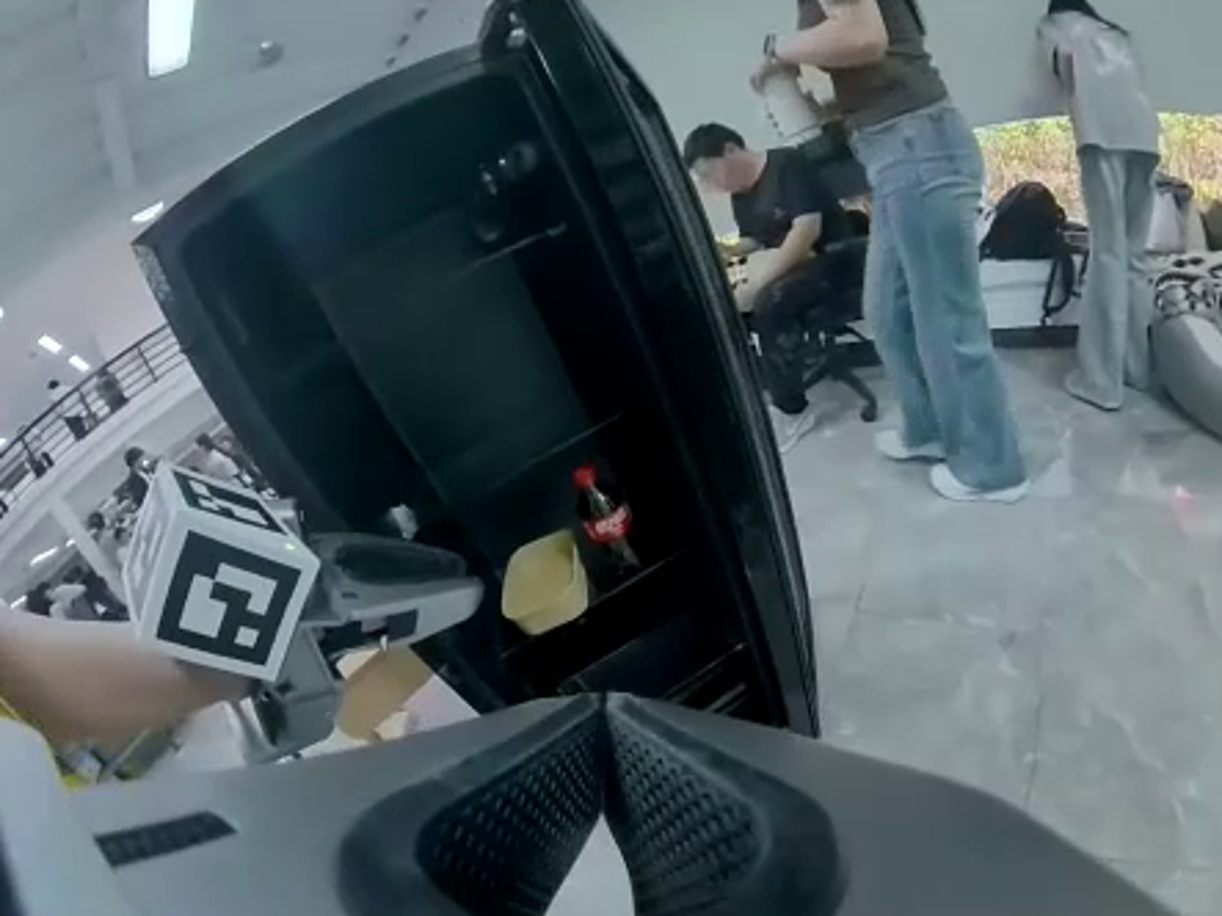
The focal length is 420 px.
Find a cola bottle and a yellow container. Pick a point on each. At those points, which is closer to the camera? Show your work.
Cola bottle: at (602, 511), depth ≈ 51.7 cm
Yellow container: at (542, 580), depth ≈ 58.7 cm
Compare the depths: 51.7 < 58.7
Closer: cola bottle
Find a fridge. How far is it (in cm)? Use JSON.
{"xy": [456, 224], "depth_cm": 43.6}
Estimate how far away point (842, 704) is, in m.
0.697
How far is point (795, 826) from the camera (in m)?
0.052
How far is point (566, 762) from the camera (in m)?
0.086
